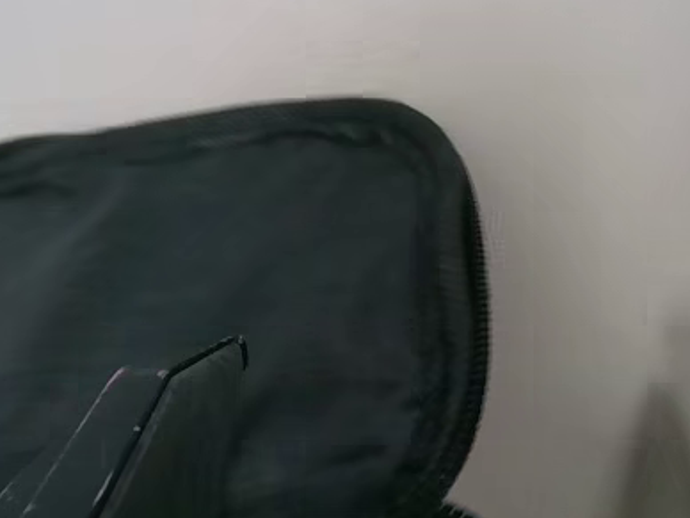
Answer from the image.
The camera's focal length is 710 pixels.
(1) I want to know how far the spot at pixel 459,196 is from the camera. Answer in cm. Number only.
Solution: 13.1
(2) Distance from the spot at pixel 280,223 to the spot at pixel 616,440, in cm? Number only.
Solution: 7.8
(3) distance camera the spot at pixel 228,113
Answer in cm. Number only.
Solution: 17.2
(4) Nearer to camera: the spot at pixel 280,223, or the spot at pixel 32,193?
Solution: spot at pixel 280,223
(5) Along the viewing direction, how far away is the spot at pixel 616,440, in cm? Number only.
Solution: 11.8
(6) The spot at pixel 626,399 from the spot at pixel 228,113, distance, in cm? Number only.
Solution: 11.1
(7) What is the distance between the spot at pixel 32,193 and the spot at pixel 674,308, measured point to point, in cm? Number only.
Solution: 16.0
